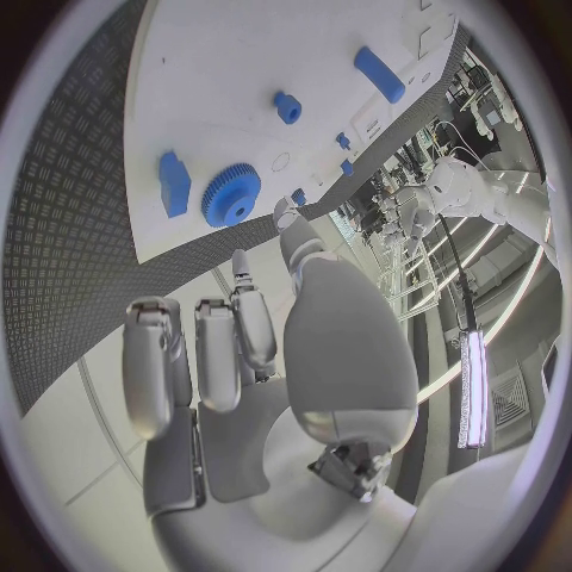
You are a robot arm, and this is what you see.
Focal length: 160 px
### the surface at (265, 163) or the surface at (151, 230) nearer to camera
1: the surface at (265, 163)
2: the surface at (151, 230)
2: the surface at (151, 230)

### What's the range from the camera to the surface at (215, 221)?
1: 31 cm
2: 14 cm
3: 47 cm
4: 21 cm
2: 14 cm

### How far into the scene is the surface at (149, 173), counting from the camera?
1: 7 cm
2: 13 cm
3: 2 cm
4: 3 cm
1: 7 cm

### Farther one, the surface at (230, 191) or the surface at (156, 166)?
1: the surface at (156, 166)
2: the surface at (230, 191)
2: the surface at (230, 191)

